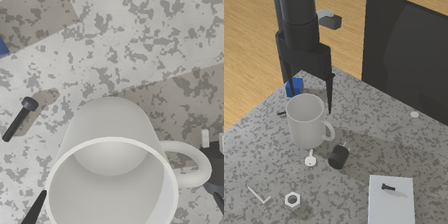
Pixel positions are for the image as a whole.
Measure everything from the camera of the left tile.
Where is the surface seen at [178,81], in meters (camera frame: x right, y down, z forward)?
(0.065, -0.030, 0.262)

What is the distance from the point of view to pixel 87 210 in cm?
22.5

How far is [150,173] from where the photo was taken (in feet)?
0.81

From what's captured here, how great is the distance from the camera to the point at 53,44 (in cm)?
25.0

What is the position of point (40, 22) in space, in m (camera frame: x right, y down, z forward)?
(-0.064, -0.081, 0.245)

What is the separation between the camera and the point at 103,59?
0.26 metres

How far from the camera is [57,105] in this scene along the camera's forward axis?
0.878 feet

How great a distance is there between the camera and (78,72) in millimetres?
258

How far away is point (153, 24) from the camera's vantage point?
0.25 meters

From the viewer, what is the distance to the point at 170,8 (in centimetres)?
24.2

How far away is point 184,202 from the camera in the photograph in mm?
303
